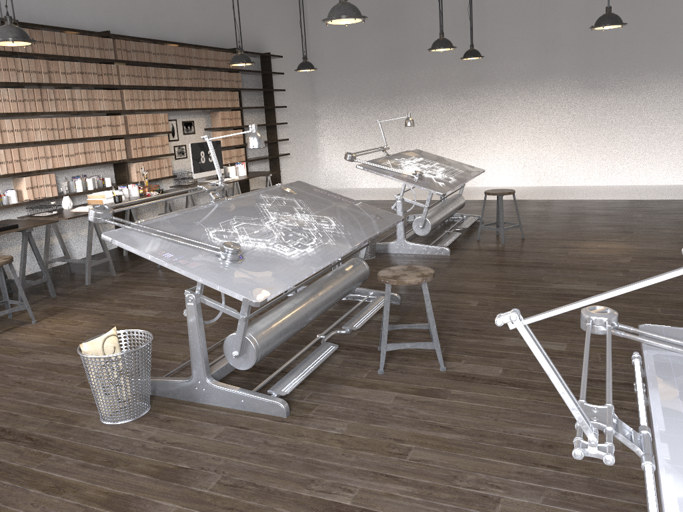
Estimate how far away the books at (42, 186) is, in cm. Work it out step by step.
Endpoints: (40, 174), (44, 197)
Real size ≈ 22.9 cm
Apparent size = √((44 - 40)² + (197 - 174)²) = 23 px
Focal length ≈ 590 px
Distance = focal length × real size / apparent size = 590 × 22.9 / 23 = 587.4 cm
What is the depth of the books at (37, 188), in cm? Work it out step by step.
Endpoints: (34, 175), (37, 198)
Real size ≈ 22.9 cm
Apparent size = √((37 - 34)² + (198 - 175)²) = 23 px
Distance = focal length × real size / apparent size = 590 × 22.9 / 23 = 587.4 cm
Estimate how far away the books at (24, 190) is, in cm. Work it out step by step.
Endpoints: (21, 177), (24, 201)
Real size ≈ 23.0 cm
Apparent size = √((24 - 21)² + (201 - 177)²) = 24 px
Distance = focal length × real size / apparent size = 590 × 23.0 / 24 = 565.4 cm
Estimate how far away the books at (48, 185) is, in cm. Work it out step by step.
Endpoints: (45, 174), (49, 197)
Real size ≈ 23.5 cm
Apparent size = √((49 - 45)² + (197 - 174)²) = 23 px
Distance = focal length × real size / apparent size = 590 × 23.5 / 23 = 602.8 cm
